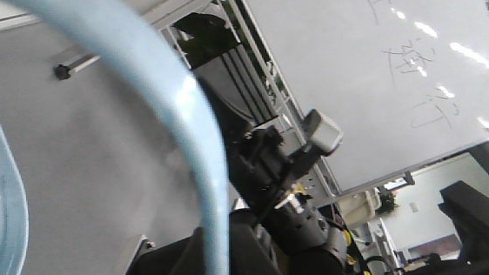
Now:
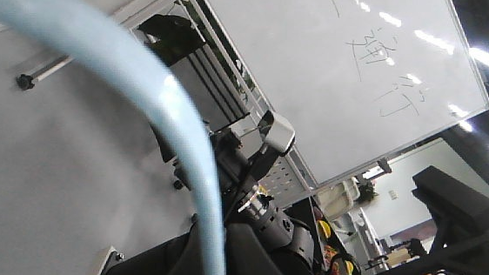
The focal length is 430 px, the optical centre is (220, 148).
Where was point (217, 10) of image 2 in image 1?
[253, 12]
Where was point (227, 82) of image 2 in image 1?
[258, 83]
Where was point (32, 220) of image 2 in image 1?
[62, 207]
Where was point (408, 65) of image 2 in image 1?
[444, 78]
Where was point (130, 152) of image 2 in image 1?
[157, 147]
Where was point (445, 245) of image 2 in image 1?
[468, 262]
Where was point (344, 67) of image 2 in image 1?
[378, 75]
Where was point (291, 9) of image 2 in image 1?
[328, 14]
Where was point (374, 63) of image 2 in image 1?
[410, 73]
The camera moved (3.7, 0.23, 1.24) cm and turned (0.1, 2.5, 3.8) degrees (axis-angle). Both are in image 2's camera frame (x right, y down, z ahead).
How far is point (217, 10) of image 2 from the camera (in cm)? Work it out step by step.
Same point in image 1: (253, 12)
Lens distortion: small
Without the rotation = (253, 12) rotated by (-0.1, -2.5, -3.8) degrees = (225, 12)
Shift in x = 225 - 217 = 8 px, too small to triangulate
Estimated depth ≈ 188.0 cm
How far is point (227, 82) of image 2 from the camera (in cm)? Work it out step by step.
Same point in image 1: (258, 83)
Lens distortion: small
Without the rotation = (258, 83) rotated by (-0.1, -2.5, -3.8) degrees = (235, 82)
Shift in x = 235 - 227 = 8 px, too small to triangulate
Estimated depth ≈ 200.1 cm
